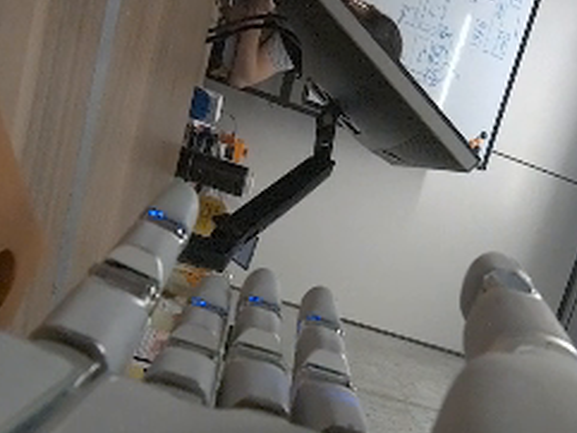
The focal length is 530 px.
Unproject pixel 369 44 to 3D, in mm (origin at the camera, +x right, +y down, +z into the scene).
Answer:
(107, -197, 685)

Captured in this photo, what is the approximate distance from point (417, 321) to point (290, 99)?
106.1 cm

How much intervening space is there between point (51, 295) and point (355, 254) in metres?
2.035

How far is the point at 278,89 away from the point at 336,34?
139.1 centimetres

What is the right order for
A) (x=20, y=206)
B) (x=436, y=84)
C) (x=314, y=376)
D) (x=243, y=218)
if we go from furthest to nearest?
(x=436, y=84)
(x=243, y=218)
(x=20, y=206)
(x=314, y=376)

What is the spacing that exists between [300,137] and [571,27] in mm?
1227

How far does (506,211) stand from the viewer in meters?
2.278

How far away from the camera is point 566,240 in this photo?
227.9 cm

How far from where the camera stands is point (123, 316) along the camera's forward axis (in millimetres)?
108

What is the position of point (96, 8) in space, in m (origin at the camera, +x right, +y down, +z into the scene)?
(-0.097, -0.098, 0.312)

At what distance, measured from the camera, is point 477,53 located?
81.11 inches

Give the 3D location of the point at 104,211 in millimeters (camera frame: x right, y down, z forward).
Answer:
(-127, 0, 403)

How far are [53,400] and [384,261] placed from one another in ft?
7.571

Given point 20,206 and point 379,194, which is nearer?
point 20,206

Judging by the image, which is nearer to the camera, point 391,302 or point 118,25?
point 118,25

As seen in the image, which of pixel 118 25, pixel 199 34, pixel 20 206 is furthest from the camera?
pixel 199 34

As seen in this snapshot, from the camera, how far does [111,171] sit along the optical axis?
1.304 feet

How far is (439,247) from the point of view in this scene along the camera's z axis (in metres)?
2.307

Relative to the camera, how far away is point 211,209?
1088 millimetres

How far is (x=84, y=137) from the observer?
0.336 m

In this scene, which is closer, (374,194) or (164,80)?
(164,80)

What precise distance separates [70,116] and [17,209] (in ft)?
0.438

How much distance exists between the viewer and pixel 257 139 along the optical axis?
7.256ft
